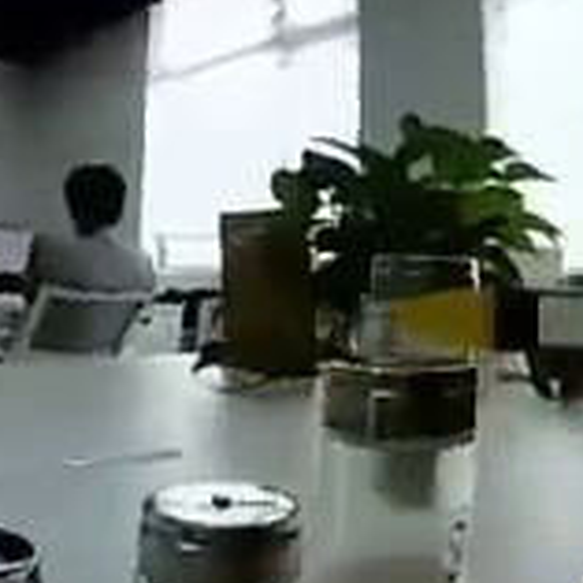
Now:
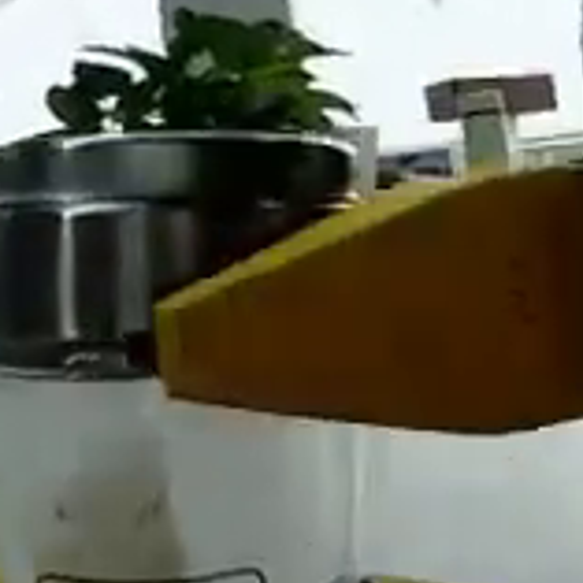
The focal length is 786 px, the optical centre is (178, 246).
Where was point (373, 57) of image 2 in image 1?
[562, 174]
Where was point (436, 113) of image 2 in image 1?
out of view
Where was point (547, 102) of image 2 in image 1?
out of view
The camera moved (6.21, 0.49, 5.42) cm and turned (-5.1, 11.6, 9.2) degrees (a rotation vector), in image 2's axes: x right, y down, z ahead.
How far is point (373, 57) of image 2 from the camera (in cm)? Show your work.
In image 1: (562, 174)
Lens distortion: too large to triangulate
Depth by eye ≈ 255.7 cm
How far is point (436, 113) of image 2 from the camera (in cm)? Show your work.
In image 1: out of view, so can't triangulate
Depth by eye ≈ 177.7 cm
